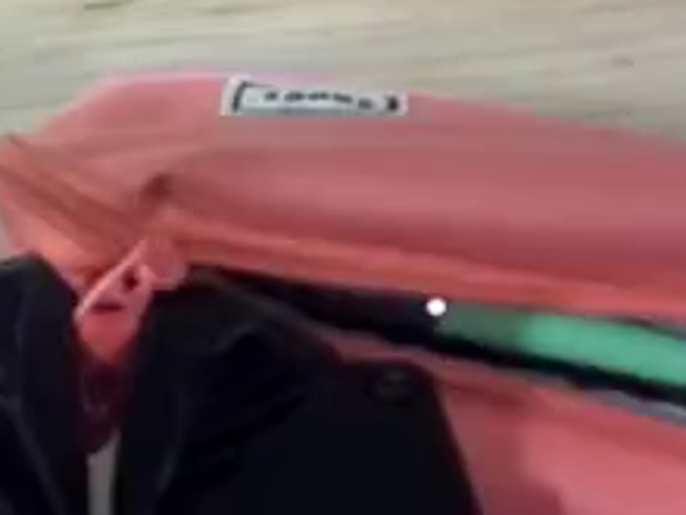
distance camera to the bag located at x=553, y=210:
21.3 cm.
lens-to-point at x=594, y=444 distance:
20.7 cm.
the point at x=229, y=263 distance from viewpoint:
20.6 cm.
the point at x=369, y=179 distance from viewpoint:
21.2 cm.
